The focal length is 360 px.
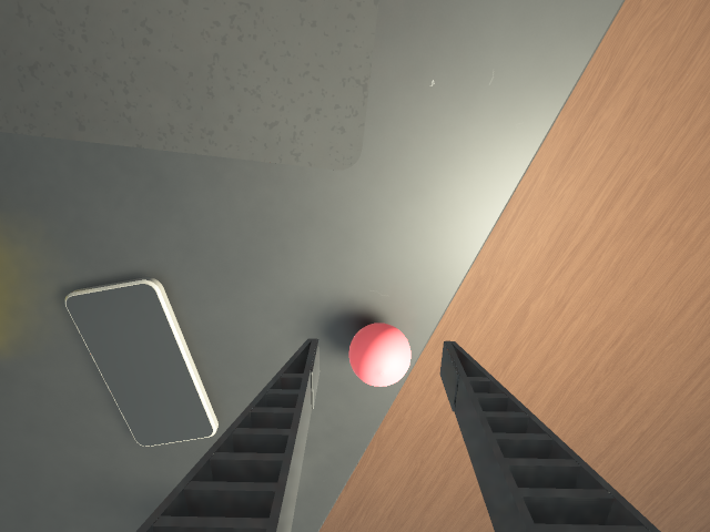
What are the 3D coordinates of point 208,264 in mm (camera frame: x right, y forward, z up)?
(-101, 245, 1)

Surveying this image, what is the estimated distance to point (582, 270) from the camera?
1.10 m

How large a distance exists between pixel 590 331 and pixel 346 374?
3.948 feet

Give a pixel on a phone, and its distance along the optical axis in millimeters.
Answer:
[143,360], 261 millimeters

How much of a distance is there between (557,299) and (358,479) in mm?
998

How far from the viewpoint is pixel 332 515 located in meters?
1.47

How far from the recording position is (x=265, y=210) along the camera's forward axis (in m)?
0.23

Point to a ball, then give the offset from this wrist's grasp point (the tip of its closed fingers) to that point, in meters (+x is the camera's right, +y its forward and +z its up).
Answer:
(379, 355), offset (0.006, 0.085, -0.021)

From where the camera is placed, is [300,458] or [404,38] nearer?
[300,458]

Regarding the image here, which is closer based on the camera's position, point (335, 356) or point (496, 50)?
point (496, 50)

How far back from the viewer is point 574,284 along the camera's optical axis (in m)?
1.12

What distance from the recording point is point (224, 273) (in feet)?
0.81

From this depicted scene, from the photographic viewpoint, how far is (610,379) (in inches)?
49.12

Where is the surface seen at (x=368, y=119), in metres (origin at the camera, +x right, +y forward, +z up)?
(0.008, 0.214, 0.088)

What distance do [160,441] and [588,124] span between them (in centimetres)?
115.3

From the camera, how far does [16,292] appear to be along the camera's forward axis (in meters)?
0.25

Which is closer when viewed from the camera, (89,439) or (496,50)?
(496,50)

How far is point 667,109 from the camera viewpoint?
945 mm
